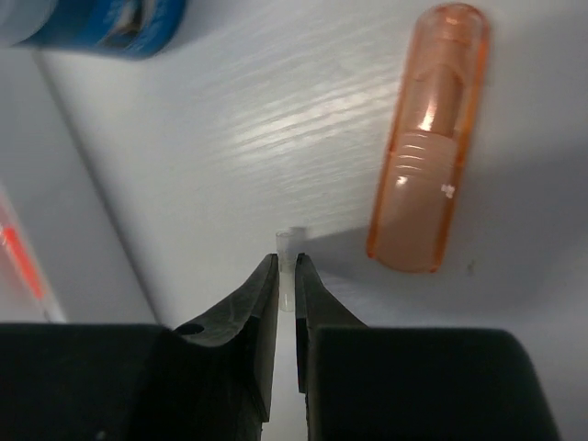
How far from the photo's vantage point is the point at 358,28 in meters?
0.120

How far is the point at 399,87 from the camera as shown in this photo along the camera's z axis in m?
0.120

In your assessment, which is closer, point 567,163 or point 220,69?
point 567,163

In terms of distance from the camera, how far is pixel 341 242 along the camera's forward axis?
144 millimetres

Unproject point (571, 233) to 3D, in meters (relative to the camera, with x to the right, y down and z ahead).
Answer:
(0.086, 0.005, 0.114)

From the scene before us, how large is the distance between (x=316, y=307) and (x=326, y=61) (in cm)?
8.6

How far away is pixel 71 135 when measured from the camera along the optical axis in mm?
175

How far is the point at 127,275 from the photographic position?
18.4 centimetres

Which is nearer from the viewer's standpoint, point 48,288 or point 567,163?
point 567,163

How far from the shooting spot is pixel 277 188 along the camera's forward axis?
147 mm

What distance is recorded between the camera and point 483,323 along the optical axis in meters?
0.132

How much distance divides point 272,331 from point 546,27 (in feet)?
0.378

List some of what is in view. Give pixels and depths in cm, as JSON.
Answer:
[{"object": "orange marker", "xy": [427, 147], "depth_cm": 11.3}, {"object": "thin pale stub", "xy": [290, 243], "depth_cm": 15.2}]

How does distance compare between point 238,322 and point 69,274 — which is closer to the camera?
point 238,322

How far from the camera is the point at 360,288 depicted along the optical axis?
146 millimetres

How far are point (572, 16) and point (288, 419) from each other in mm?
193

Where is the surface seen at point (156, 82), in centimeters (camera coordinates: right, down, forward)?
(-6.2, -5.8, 15.4)

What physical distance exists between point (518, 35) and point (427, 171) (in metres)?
0.047
